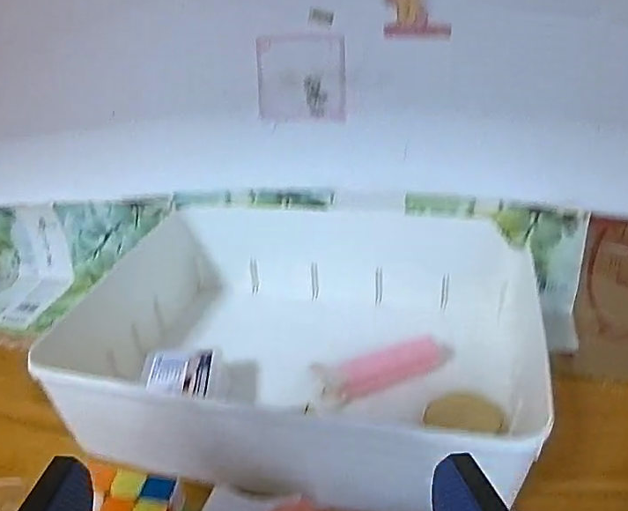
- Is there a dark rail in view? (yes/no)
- No.
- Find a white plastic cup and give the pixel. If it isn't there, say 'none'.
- none
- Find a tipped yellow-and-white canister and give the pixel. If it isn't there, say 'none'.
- none
